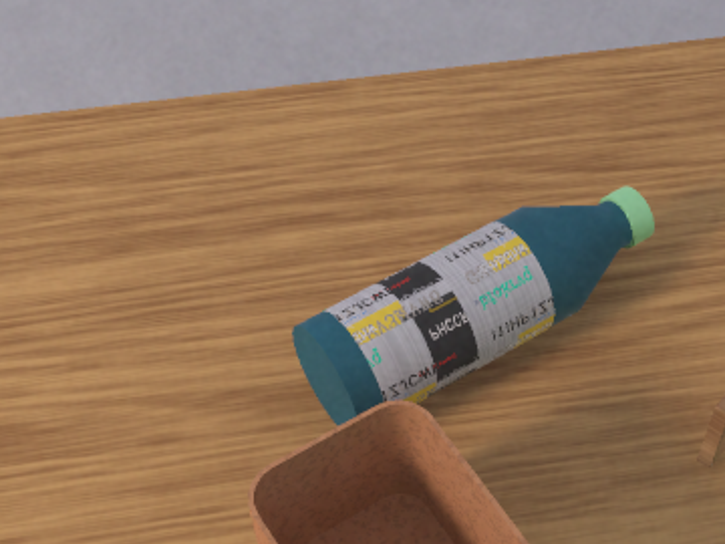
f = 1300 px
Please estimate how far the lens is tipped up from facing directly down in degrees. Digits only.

37

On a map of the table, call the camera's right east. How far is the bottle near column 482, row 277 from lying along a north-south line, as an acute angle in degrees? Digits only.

61

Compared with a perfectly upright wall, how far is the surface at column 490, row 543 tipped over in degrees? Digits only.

0

